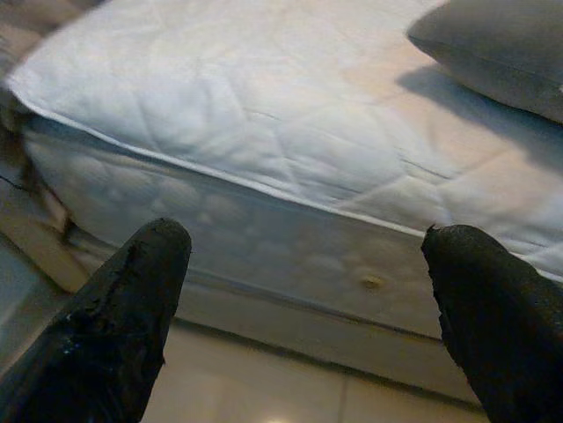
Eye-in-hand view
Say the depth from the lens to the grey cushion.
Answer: About 32.8 cm.
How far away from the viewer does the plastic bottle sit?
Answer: Not found.
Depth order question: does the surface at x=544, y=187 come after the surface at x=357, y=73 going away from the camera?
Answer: No.
